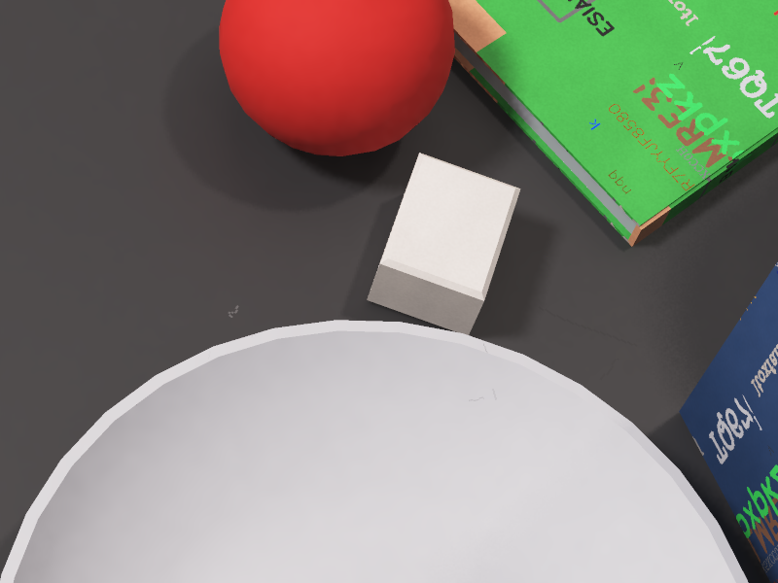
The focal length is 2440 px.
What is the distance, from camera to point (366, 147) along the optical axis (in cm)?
64.0

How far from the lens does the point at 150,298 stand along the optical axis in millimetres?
633

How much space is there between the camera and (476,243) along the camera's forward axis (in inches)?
24.88

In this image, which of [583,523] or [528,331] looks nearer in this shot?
[583,523]

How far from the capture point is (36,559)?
1.843ft

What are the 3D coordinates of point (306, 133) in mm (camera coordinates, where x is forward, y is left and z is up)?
(632, 21, 41)

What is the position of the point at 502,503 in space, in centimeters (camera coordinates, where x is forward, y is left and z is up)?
(61.1, -2.8, -5.3)

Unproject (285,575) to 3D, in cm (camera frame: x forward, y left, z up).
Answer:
(59.8, 2.5, -7.0)

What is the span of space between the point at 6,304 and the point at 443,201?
0.12m

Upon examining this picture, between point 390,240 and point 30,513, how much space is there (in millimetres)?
124

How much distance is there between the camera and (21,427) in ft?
2.00

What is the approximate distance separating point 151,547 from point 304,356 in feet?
0.20

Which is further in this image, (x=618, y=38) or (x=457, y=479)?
(x=618, y=38)

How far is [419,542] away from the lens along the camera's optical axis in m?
0.61

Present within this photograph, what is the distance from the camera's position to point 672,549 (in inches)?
23.55

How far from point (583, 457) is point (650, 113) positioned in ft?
0.38

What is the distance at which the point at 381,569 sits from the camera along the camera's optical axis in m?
0.60

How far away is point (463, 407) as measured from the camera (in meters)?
0.61

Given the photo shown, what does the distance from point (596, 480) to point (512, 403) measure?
2.8 centimetres

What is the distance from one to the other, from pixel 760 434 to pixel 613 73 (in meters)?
0.12
